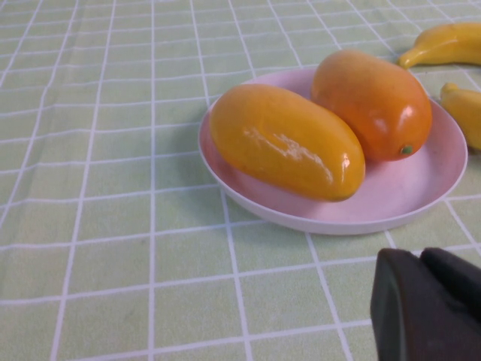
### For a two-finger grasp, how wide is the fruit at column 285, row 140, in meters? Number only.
0.060

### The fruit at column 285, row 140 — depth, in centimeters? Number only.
26.7

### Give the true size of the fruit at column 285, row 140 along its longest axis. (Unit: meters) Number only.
0.107

